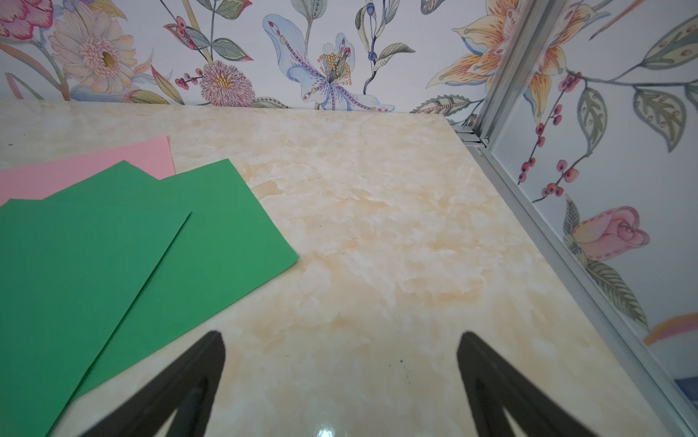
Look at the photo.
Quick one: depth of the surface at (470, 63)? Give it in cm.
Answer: 40.7
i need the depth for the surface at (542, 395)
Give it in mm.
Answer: 63
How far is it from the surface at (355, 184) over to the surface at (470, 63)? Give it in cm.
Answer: 29.9
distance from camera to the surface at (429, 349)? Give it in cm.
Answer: 17.7
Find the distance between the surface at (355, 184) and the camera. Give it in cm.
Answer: 30.4
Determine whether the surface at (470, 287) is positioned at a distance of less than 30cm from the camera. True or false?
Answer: true
